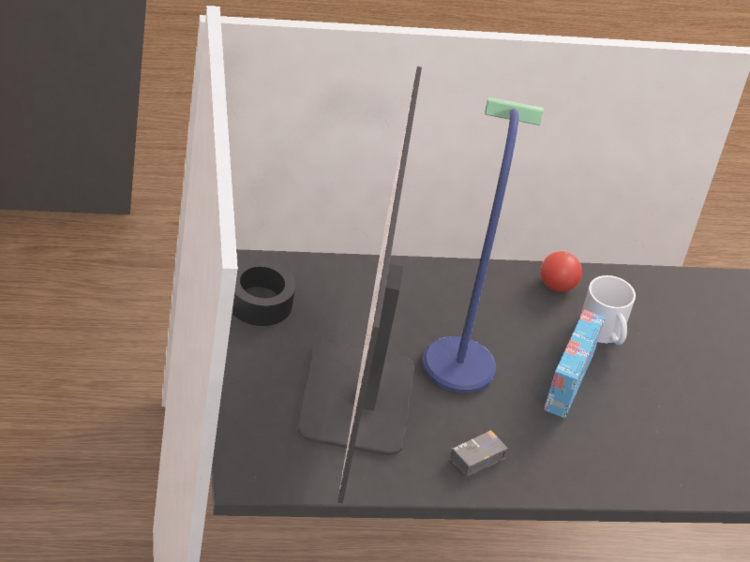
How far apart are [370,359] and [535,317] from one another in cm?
74.5

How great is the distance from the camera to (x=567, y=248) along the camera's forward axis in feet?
12.833

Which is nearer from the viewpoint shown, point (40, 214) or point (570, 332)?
point (570, 332)

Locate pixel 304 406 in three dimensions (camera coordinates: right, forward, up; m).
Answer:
(-0.113, 3.090, -0.200)

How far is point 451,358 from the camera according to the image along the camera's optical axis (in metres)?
3.205

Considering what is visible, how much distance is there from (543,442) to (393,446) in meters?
0.251

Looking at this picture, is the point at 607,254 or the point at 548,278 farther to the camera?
the point at 607,254

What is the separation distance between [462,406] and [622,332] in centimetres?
31.4

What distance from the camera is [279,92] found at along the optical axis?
3.560 metres

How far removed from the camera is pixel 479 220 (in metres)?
3.834

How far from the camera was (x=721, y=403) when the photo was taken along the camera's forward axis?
10.646ft

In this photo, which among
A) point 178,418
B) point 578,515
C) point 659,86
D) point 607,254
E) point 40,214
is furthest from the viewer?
point 40,214

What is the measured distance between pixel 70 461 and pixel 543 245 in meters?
1.063

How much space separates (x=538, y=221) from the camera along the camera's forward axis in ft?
12.635

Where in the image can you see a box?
(478, 453)

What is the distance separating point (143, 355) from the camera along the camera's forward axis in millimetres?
4221

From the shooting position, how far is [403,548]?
154.90 inches

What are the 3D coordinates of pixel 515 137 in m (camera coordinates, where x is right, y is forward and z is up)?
(0.217, 2.992, 0.223)
